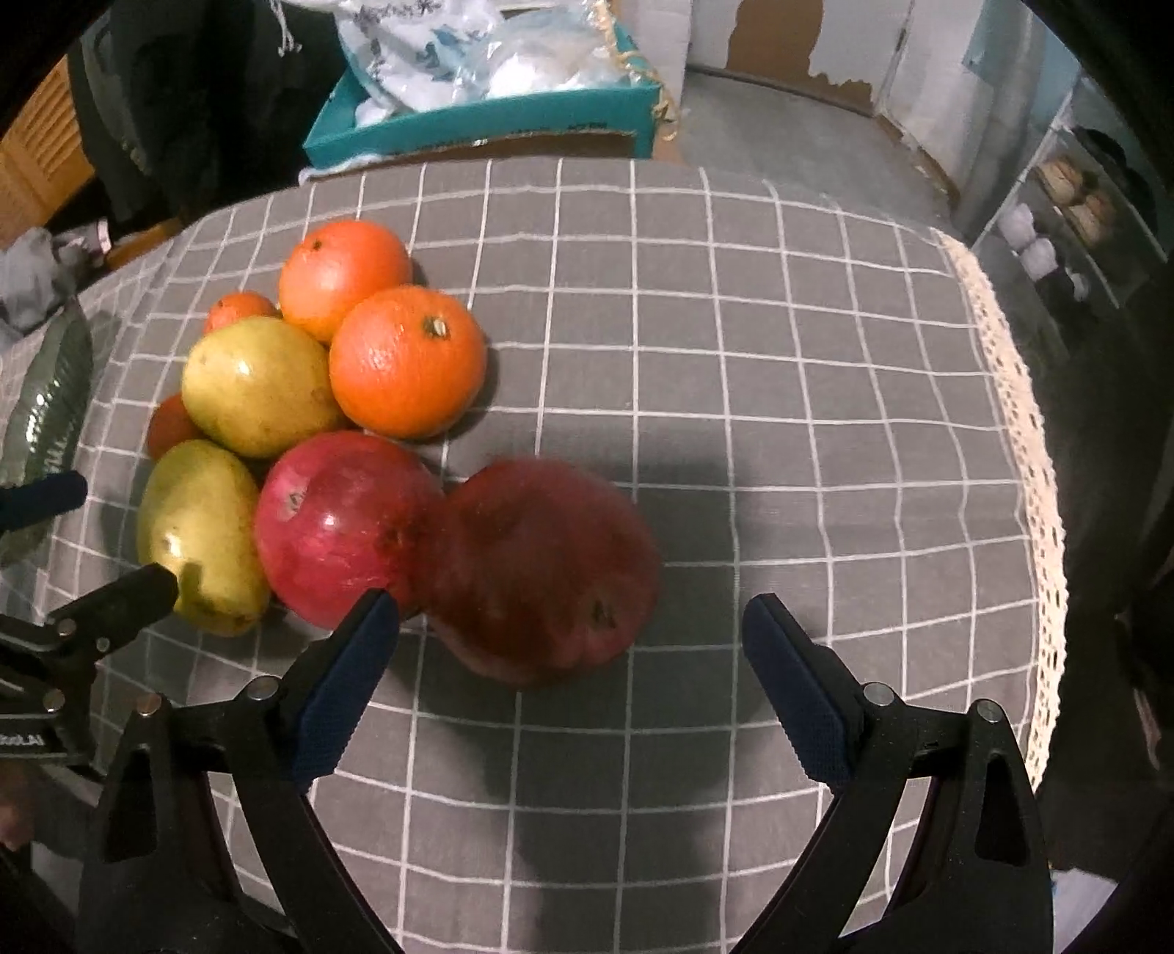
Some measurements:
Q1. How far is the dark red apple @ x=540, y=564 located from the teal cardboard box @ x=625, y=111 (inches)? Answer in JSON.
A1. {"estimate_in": 16.6}

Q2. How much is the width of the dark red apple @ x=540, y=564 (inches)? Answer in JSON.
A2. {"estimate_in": 2.4}

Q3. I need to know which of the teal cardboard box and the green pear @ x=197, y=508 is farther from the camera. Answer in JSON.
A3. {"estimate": "teal cardboard box"}

